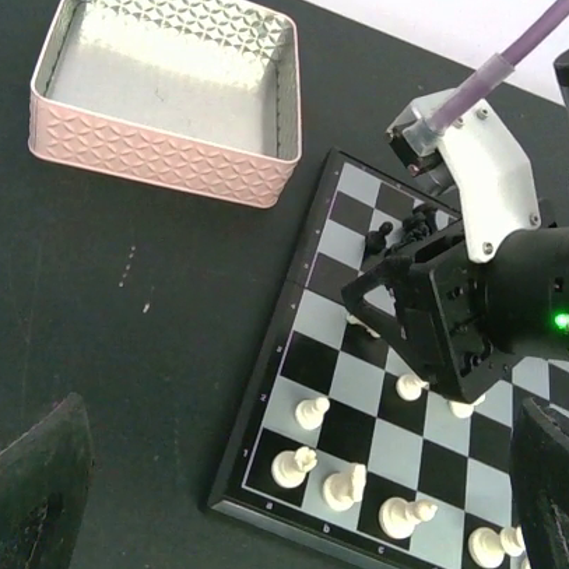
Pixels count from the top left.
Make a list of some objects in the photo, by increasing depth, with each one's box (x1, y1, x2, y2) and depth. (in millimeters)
- white chess piece: [323, 464, 366, 512]; 275 mm
- white chess piece: [271, 446, 317, 489]; 276 mm
- white chess piece: [379, 498, 438, 540]; 282 mm
- white chess piece: [468, 527, 506, 569]; 292 mm
- white chess piece: [295, 397, 330, 431]; 296 mm

